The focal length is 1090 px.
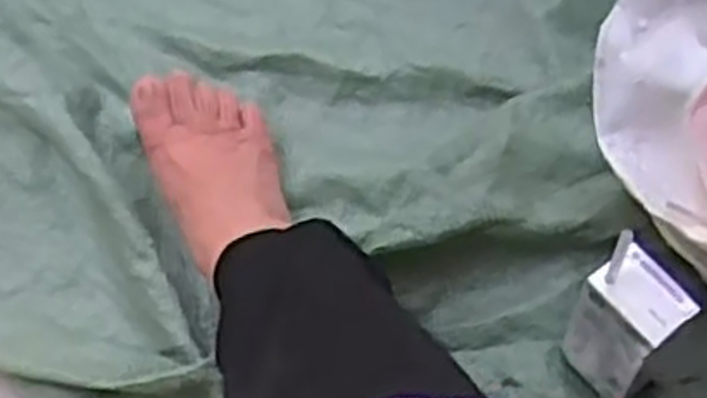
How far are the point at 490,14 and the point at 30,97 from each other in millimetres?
333

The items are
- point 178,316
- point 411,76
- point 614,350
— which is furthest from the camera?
point 411,76

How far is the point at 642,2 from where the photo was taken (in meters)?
0.674

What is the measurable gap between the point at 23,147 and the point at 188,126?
4.74 inches

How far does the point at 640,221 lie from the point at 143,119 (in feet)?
1.120

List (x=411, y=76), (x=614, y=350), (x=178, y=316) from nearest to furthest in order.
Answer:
(x=614, y=350) < (x=178, y=316) < (x=411, y=76)

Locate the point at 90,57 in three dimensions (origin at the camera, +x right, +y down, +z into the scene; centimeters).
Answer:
(-18.7, -10.0, 79.8)

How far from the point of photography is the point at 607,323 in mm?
631

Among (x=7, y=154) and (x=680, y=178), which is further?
(x=7, y=154)

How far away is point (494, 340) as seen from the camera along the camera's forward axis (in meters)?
0.736

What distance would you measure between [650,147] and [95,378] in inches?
14.71

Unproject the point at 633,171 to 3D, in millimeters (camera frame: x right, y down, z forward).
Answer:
(177, -18, 682)

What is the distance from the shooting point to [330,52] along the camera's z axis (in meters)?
0.816

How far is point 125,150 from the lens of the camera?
2.595 ft

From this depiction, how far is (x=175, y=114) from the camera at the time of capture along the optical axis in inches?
29.74

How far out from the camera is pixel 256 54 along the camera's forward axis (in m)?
0.819

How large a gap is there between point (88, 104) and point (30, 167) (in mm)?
61

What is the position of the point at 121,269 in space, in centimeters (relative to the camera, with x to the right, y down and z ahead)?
(-15.6, 4.8, 75.1)

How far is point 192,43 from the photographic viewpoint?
82.9 centimetres

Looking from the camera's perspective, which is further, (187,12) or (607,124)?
(187,12)

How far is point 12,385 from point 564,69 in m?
0.432

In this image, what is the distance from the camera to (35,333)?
27.66 inches
